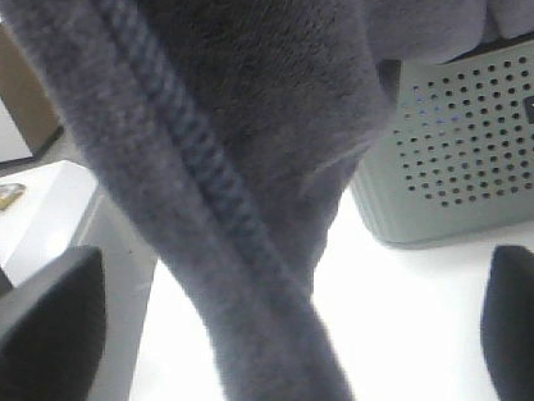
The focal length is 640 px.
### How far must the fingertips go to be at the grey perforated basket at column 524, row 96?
0.291m.

